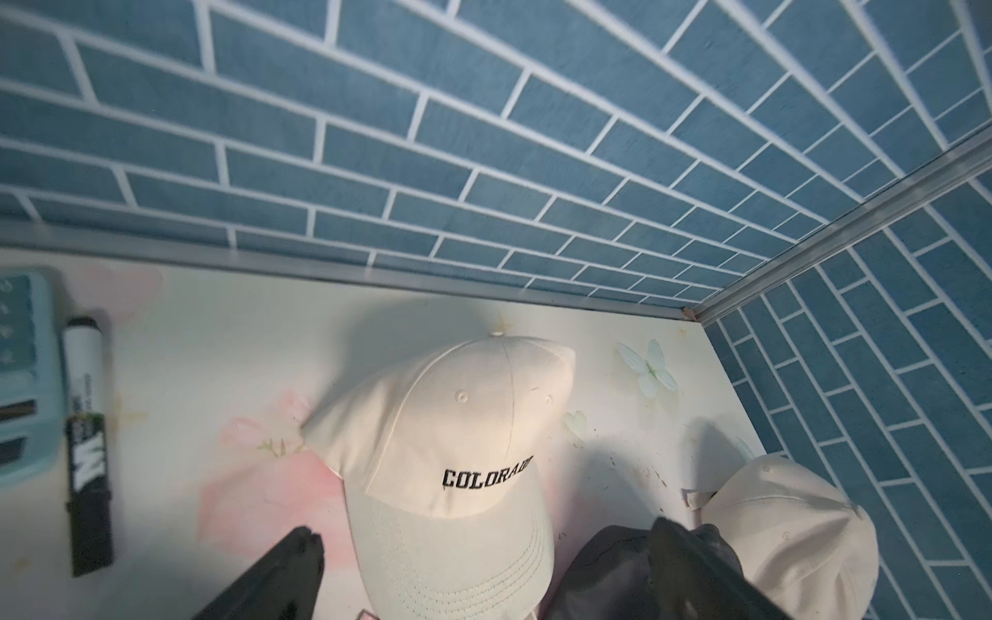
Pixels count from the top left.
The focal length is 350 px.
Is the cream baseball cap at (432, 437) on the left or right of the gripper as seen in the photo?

Left.

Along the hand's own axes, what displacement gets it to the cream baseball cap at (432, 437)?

Left: 3.6 cm, down: 8.0 cm, forward: 12.0 cm.

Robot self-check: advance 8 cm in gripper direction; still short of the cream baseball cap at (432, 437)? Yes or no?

Yes.

